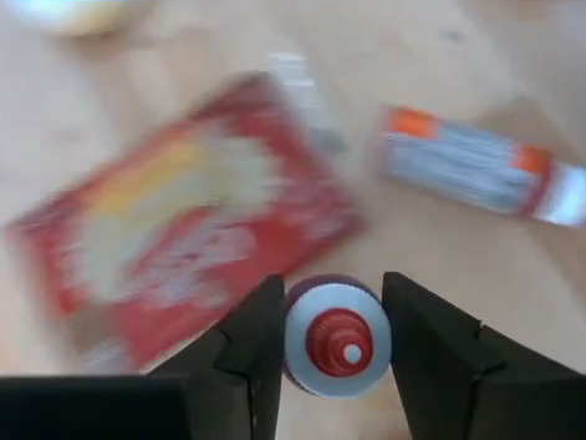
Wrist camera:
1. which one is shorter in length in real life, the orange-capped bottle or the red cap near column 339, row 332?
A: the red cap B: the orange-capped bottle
A
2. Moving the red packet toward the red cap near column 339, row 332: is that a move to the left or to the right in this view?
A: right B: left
A
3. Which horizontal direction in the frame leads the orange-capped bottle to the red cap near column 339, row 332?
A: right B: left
B
